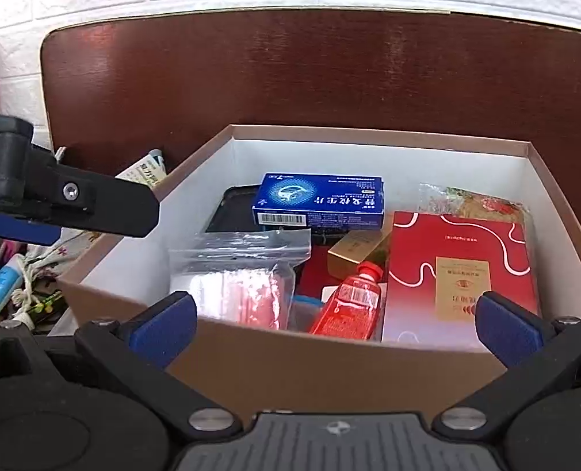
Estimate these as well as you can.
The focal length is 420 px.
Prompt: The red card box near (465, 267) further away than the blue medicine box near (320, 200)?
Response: no

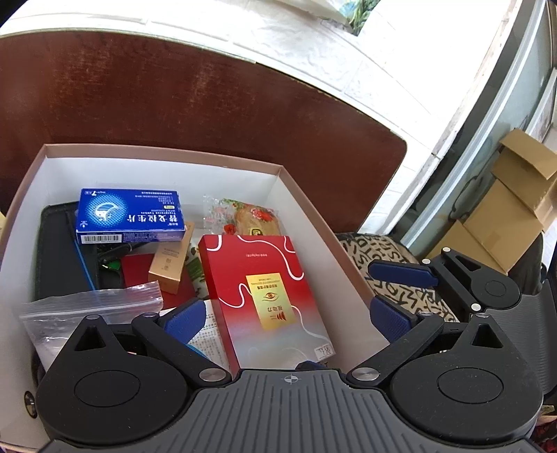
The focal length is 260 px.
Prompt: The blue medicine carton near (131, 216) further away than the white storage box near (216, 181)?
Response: no

